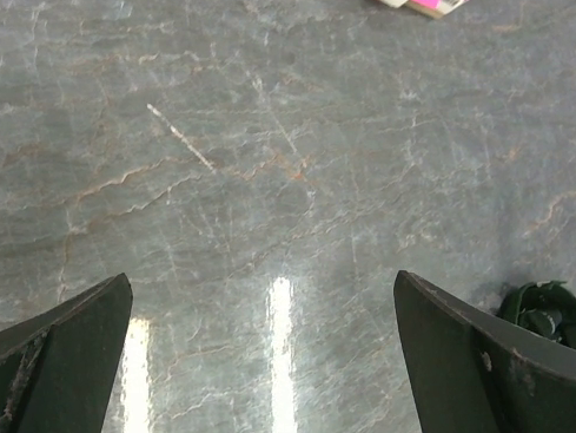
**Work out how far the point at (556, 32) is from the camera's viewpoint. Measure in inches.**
About 29.1 inches from the camera.

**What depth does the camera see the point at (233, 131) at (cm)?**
Around 36.1 centimetres.

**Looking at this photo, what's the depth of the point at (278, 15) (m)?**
About 0.404 metres.

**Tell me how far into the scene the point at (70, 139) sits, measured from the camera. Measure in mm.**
Estimated at 287 millimetres.

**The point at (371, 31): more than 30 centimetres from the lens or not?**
yes

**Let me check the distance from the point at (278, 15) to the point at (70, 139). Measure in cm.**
Straight line: 21.5 centimetres.

